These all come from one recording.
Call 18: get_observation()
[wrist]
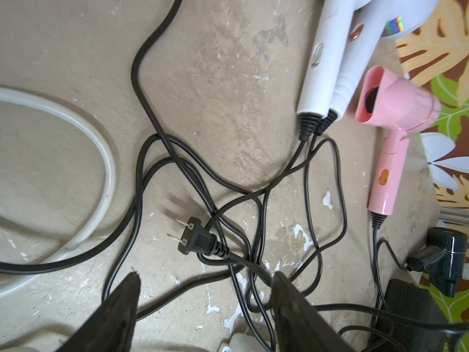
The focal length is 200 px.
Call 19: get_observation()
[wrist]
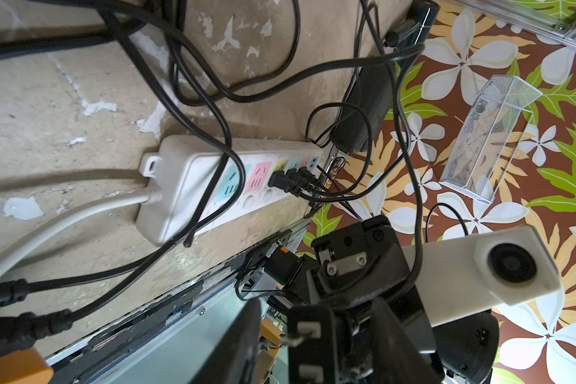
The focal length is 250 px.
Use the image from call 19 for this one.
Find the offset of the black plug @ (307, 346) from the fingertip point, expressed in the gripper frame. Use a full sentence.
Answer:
The hand-frame displacement from the fingertips to the black plug @ (307, 346) is 0.4 centimeters left, 0.5 centimeters down and 0.9 centimeters back.
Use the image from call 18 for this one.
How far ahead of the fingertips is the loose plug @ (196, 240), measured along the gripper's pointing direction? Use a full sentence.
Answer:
The approach-axis offset between the TCP and the loose plug @ (196, 240) is 5.6 centimeters.
